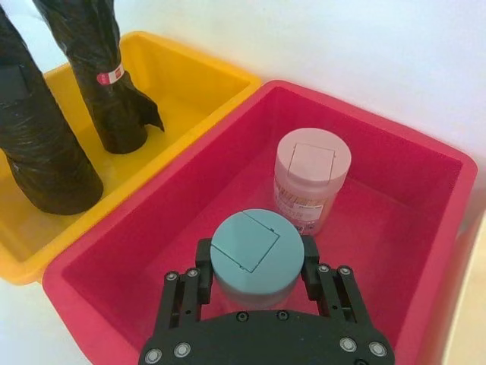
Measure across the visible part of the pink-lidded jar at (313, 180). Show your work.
Actual size ≈ 4.7 cm
Edge pixels: (275, 162), (338, 192)
Size in the image = √((338 − 275)² + (192 − 162)²) = 70 px
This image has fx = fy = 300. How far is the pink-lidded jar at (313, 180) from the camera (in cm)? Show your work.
Distance from the camera = focal length × actual size ÷ size in the image = 300 × 4.7 ÷ 70 = 20.1 cm
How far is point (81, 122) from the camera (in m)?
0.322
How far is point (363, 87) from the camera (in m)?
0.245
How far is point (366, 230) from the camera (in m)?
0.253
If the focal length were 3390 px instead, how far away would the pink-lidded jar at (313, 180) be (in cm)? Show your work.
Distance from the camera = focal length × actual size ÷ size in the image = 3390 × 4.7 ÷ 70 = 227.6 cm
